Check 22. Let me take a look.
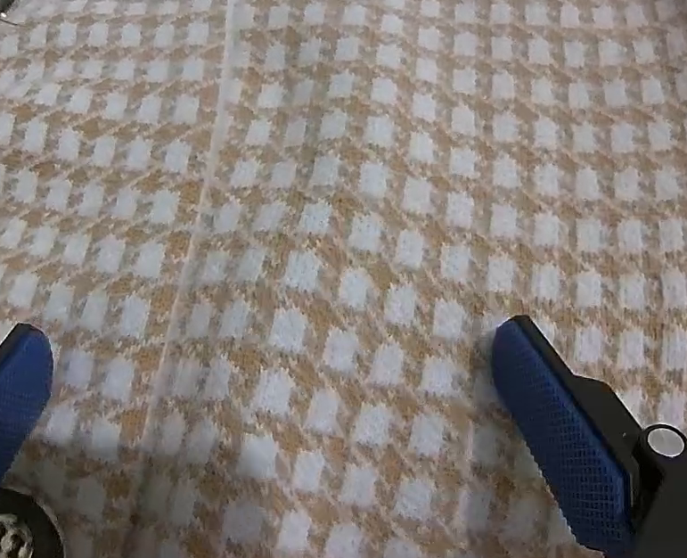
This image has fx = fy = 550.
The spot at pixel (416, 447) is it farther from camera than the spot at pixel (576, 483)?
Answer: yes
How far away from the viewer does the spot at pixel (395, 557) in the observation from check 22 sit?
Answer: 3.7 inches
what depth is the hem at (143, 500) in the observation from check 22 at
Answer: 3.8 inches
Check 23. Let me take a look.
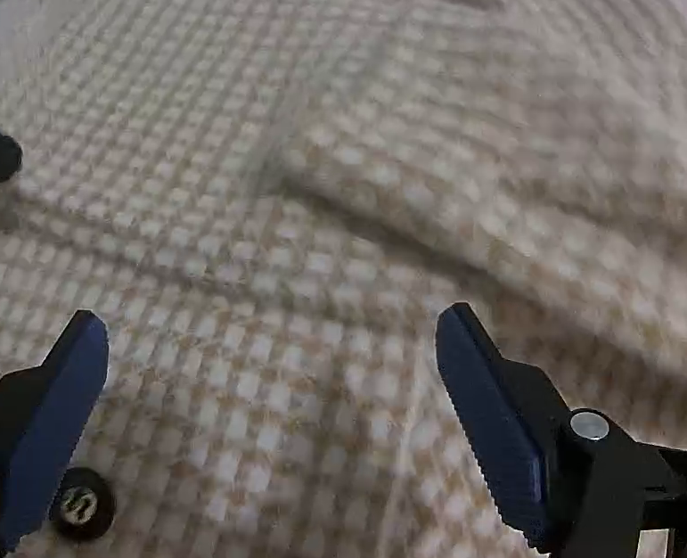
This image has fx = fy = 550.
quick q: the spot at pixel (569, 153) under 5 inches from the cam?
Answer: no
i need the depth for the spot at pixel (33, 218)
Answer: 7.5 inches
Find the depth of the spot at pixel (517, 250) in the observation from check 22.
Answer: 4.6 inches
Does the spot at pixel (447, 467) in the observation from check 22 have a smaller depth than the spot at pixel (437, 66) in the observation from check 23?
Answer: yes
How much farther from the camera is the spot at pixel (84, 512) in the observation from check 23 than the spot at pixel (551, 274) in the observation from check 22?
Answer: 1.1 inches
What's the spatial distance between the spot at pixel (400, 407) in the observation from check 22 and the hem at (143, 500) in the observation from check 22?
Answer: 2.1 inches
